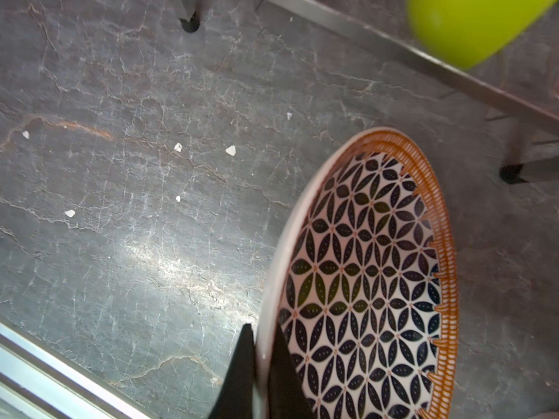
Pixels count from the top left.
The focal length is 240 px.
> Report the depth value at the spot at pixel [105, 282].
(A) 0.336 m
(B) 0.205 m
(C) 0.902 m
(D) 0.551 m
(B)
> Roughly how far is the spot at pixel [114, 185] from the spot at pixel [185, 152] in the actual scene?
(A) 0.102 m
(B) 0.073 m
(C) 0.143 m
(D) 0.201 m
(B)
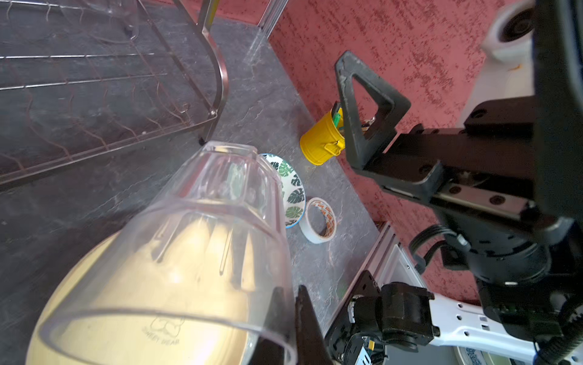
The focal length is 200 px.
> Report the depth value at the spot at pixel [69, 227].
(A) 0.114 m
(B) 0.237 m
(B)
> Roughly how far is the spot at pixel [347, 183] from the spot at pixel [321, 38] in the actual scene?
(A) 0.756 m
(B) 0.410 m
(B)
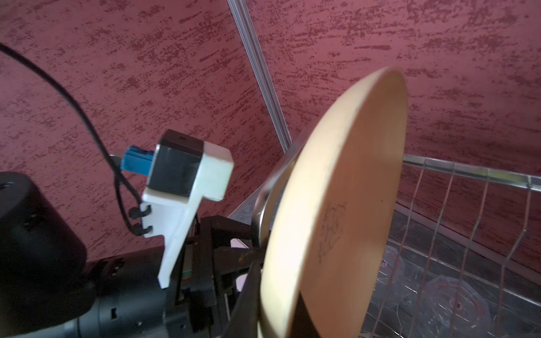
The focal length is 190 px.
> Report the depth value at the spot at pixel [280, 33].
(A) 0.479 m
(B) 0.298 m
(C) 0.771 m
(D) 0.185 m
(A)
> Roughly how far is the spot at pixel [77, 56] from the spot at pixel [262, 211] in the actual scene?
(A) 0.504 m
(B) 0.937 m
(A)
